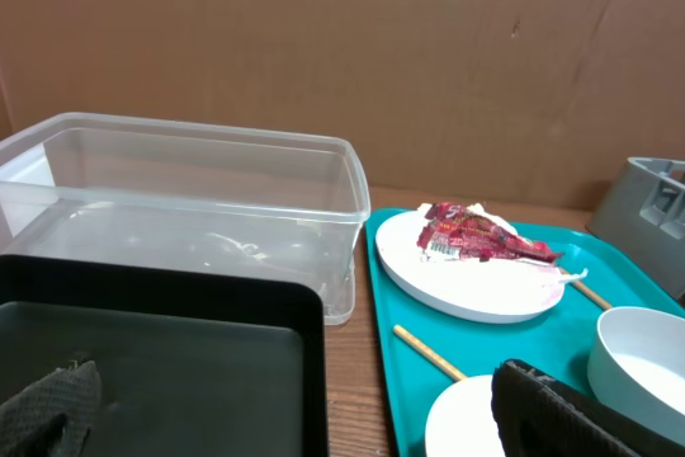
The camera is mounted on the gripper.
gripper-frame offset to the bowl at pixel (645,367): Right: 280 millimetres, down: 172 millimetres, forward: 177 millimetres
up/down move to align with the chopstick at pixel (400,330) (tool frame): Down: 154 millimetres
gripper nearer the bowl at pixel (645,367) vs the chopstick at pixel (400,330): The chopstick
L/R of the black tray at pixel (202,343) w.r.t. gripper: Left
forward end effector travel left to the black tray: 176 millimetres
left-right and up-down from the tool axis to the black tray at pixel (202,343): Left: 74 millimetres, down: 146 millimetres
